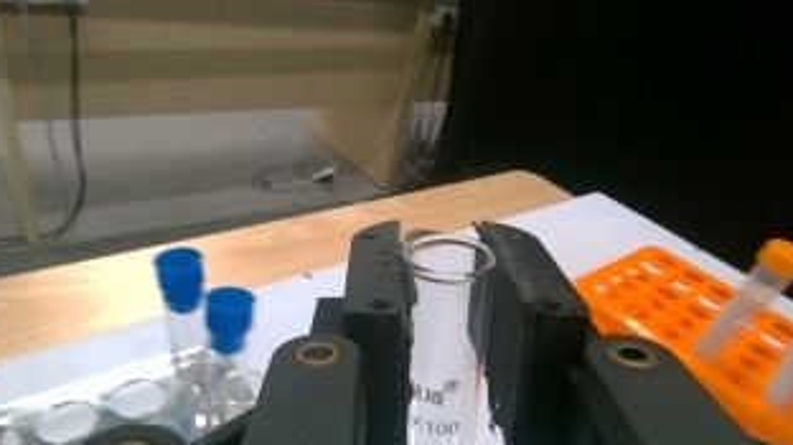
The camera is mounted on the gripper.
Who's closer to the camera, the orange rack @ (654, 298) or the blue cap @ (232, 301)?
the blue cap

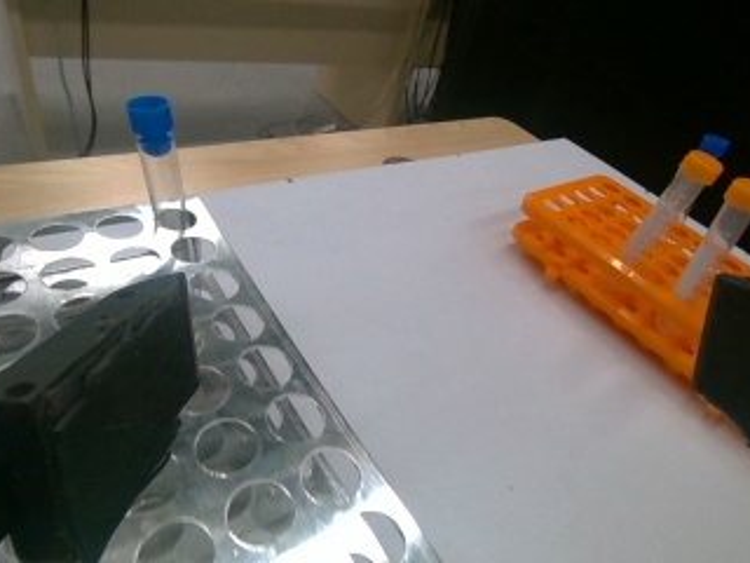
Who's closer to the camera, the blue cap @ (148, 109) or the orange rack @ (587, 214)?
the blue cap

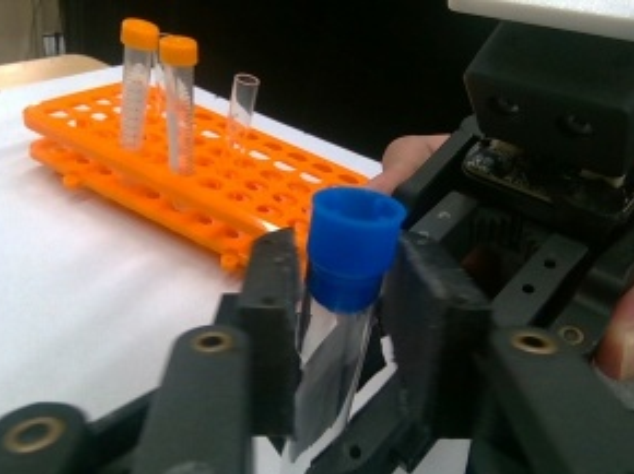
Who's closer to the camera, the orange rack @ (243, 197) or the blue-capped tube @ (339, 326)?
the blue-capped tube

